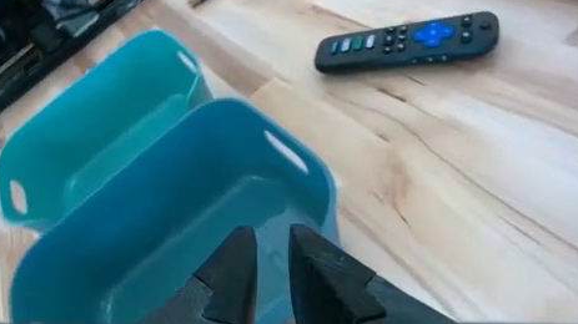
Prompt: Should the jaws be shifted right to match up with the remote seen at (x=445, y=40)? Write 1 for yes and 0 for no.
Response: 1

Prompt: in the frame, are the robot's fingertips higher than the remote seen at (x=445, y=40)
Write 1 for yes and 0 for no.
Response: 0

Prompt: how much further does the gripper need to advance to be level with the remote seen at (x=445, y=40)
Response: 230 mm

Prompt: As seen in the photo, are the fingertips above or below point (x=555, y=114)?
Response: below

